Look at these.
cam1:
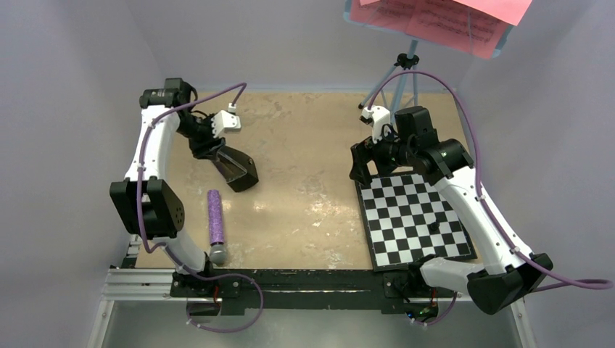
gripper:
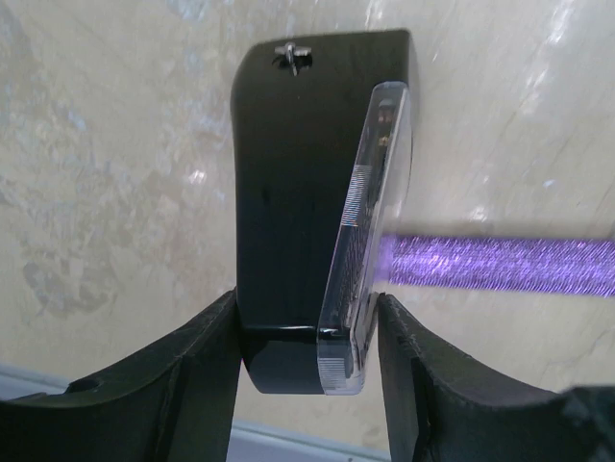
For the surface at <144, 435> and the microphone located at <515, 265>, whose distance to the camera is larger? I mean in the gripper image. the microphone located at <515, 265>
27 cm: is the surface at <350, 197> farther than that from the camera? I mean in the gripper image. no
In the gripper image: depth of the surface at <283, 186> roughly 16.3 cm
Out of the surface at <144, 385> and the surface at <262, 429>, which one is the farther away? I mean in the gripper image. the surface at <262, 429>
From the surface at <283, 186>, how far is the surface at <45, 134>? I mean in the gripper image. roughly 25.6 cm
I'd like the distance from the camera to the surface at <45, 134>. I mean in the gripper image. roughly 32.5 cm
